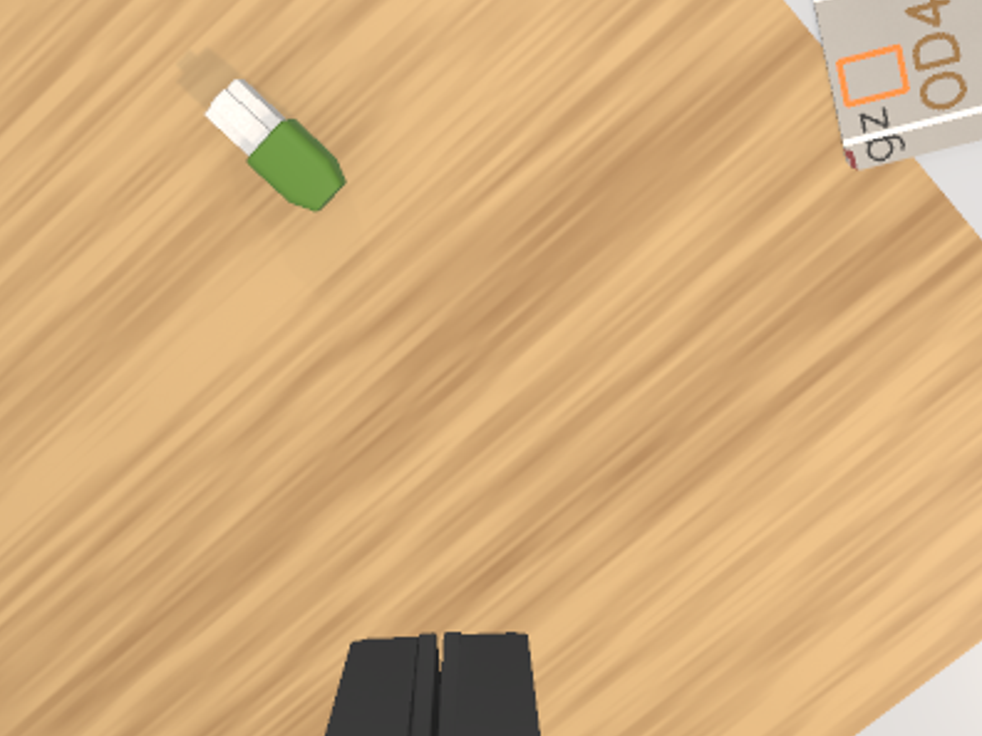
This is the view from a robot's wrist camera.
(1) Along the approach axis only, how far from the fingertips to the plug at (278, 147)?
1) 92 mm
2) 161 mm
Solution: 2
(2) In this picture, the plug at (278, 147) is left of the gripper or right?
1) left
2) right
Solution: 1
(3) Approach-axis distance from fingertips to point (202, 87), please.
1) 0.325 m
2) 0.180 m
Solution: 2
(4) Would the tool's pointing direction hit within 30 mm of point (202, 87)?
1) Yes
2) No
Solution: 2
